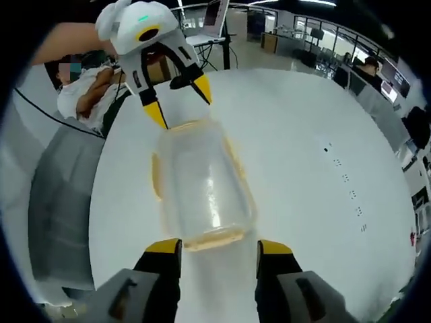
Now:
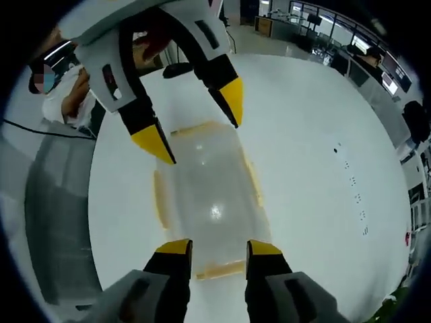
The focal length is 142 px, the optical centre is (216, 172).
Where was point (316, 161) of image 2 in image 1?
[305, 159]
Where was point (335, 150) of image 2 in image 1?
[326, 149]
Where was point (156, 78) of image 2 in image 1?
[163, 89]
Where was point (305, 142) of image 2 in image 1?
[294, 143]
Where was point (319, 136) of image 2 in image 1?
[309, 137]
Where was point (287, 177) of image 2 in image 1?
[276, 171]
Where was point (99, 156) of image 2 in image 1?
[107, 152]
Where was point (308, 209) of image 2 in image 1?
[298, 202]
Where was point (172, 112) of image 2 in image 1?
[175, 117]
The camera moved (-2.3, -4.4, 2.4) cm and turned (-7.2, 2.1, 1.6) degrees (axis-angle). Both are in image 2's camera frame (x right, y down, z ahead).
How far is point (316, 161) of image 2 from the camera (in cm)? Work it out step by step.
Match in image 1: (305, 159)
Lens distortion: too large to triangulate
Estimated depth ≈ 23.4 cm
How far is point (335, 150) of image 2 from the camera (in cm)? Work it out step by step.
Match in image 1: (326, 149)
Lens distortion: too large to triangulate
Estimated depth ≈ 24.2 cm
